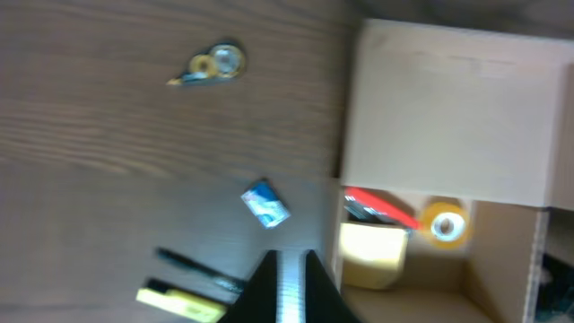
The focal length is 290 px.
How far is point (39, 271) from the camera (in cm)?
38.4
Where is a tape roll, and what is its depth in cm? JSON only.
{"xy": [445, 221], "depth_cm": 35.9}
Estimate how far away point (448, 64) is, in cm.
26.5
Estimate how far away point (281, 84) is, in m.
0.366
